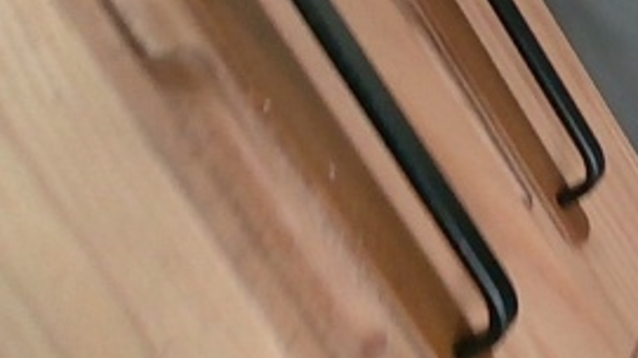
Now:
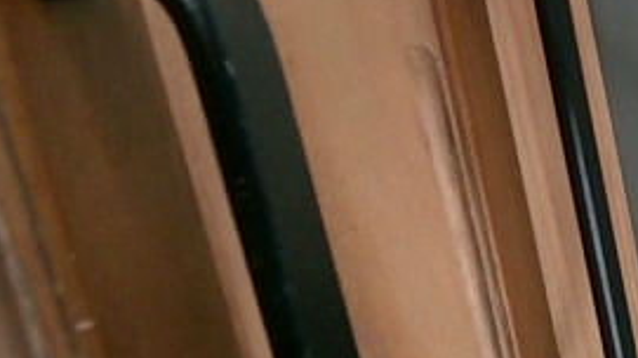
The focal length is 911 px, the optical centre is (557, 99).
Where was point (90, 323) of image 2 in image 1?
[268, 108]
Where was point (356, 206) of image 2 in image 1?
[384, 74]
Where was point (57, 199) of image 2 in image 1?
[238, 58]
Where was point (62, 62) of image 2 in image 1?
[221, 4]
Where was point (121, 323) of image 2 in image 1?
[281, 109]
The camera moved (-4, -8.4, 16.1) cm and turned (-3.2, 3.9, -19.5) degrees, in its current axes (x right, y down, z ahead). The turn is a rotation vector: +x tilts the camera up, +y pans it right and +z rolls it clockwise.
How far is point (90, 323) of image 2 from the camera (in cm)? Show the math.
Same point in image 1: (268, 108)
Lens distortion: small
Without the rotation = (268, 108) rotated by (3.2, -3.9, 19.5) degrees = (221, -53)
Shift in y = -53 - 323 = -376 px
Pixels from centre = -53 - 99 = -152 px
Depth = (focal length · move down - pixels from centre · move ahead) / shift = (911 · (-8.4) - (-152) · 16.1) / (-376) = (-7652.4 - (-2447.2)) / (-376) = -5205.2 / (-376) = 13.8 cm
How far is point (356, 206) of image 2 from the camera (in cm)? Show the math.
Same point in image 1: (384, 74)
Lens distortion: small
Without the rotation = (384, 74) rotated by (3.2, -3.9, 19.5) degrees = (346, -45)
Shift in y = -45 - 206 = -251 px
Pixels from centre = -45 - 99 = -144 px
Depth = (focal length · move down - pixels from centre · move ahead) / shift = (911 · (-8.4) - (-144) · 16.1) / (-251) = (-7652.4 - (-2318.4)) / (-251) = -5334 / (-251) = 21.3 cm
